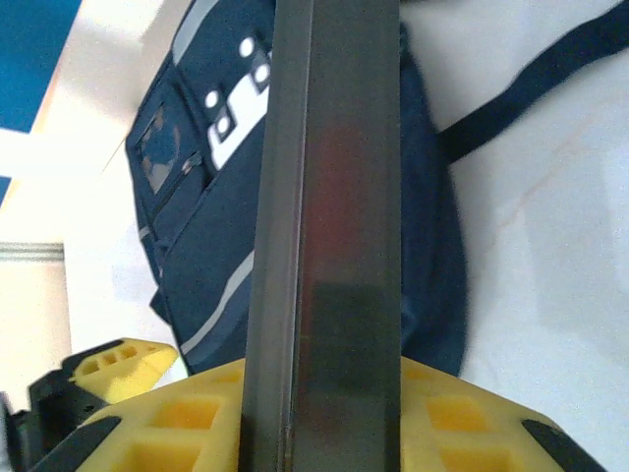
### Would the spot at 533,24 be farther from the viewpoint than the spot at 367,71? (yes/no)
yes

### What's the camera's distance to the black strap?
about 221 millimetres

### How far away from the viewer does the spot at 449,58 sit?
about 267 millimetres

